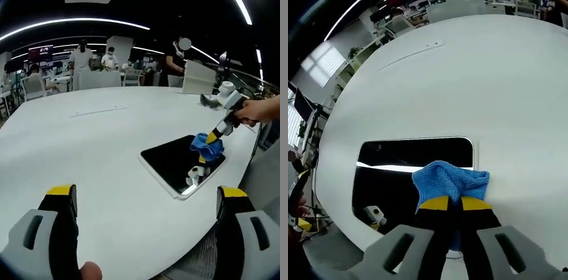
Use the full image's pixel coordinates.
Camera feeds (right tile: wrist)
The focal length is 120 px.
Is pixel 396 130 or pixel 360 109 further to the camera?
pixel 360 109

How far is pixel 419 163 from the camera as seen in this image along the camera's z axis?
163 mm

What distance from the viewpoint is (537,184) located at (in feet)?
0.300

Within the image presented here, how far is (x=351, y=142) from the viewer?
278mm

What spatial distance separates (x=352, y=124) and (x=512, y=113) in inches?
15.26

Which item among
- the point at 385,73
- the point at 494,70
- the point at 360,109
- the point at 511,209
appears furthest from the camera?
the point at 385,73

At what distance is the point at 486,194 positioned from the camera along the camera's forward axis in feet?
0.380

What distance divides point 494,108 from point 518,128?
0.045 m

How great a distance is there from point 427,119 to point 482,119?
8.6 centimetres

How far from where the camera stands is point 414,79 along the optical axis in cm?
26.4

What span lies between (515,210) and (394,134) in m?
0.213

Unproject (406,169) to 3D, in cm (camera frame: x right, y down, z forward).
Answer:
(-3.1, 4.1, 16.8)

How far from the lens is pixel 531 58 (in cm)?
15.7

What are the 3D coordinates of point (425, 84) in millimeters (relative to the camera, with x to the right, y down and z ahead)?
(-9, -116, 237)

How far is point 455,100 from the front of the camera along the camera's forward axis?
186mm

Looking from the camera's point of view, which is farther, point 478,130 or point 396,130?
point 396,130

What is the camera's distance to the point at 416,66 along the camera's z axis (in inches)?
11.55
